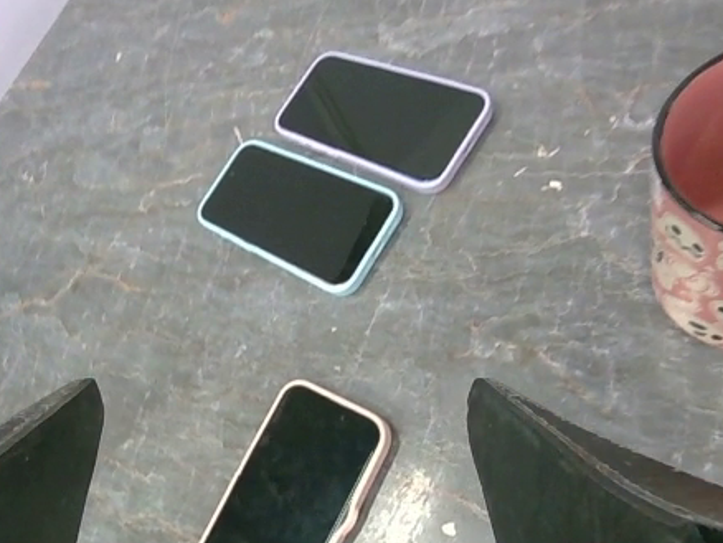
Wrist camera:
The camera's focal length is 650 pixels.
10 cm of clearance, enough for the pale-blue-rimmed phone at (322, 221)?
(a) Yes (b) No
a
